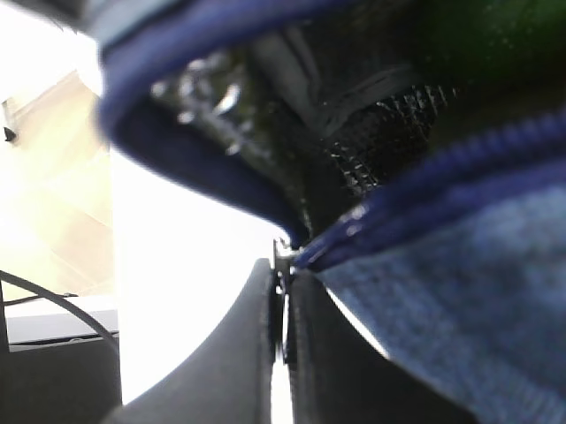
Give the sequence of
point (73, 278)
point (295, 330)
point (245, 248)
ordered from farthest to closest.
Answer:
point (73, 278), point (245, 248), point (295, 330)

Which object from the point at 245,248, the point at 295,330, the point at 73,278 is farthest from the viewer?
the point at 73,278

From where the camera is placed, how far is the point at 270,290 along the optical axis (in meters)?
0.10

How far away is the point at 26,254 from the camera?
4.272 ft

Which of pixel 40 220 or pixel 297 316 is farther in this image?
pixel 40 220

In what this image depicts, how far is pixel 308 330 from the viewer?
0.08 metres

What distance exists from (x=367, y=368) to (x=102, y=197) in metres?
1.33

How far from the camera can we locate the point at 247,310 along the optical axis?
0.291ft

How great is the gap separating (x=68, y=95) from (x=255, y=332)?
1.70 metres

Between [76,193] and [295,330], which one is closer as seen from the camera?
[295,330]

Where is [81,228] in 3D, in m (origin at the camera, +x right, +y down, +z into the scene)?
(-0.588, 0.093, 1.263)

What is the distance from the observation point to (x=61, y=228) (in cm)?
129.4

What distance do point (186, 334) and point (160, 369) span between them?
2.1 centimetres

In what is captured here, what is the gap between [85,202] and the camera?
1.30 m

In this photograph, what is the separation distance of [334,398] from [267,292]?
0.04 meters

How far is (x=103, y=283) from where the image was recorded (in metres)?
1.15

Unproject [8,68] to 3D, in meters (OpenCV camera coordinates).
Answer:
(-0.941, -0.435, 1.487)

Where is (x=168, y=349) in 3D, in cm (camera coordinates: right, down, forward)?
(-6.1, 8.0, 22.7)

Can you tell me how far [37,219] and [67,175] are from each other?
0.16 metres

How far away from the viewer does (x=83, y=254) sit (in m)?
1.22

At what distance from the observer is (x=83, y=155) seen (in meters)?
1.39

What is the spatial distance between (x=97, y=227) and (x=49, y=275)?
0.19 m
